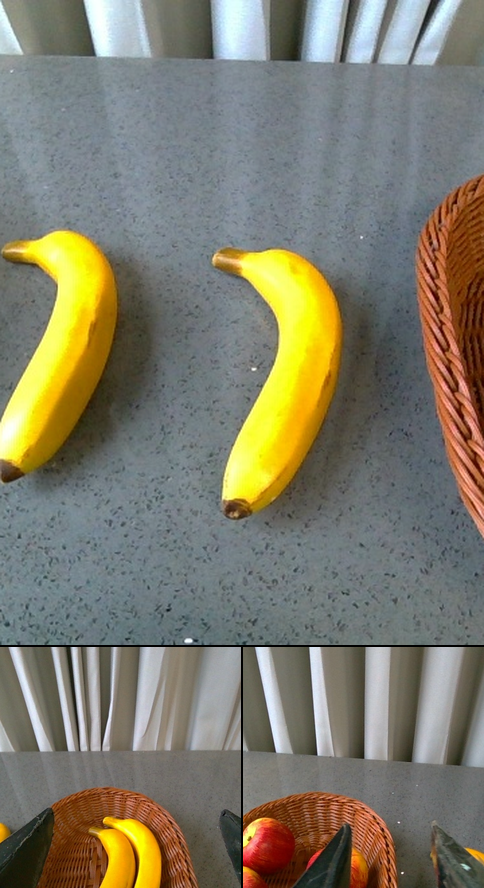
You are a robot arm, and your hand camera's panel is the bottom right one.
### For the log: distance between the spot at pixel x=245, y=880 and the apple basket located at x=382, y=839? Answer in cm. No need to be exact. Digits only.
17

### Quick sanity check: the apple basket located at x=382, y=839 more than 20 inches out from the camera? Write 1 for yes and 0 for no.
0

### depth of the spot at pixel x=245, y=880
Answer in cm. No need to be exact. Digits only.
28

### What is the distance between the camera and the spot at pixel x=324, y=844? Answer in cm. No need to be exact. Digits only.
40

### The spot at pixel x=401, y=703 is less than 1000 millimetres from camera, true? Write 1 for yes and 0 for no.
1

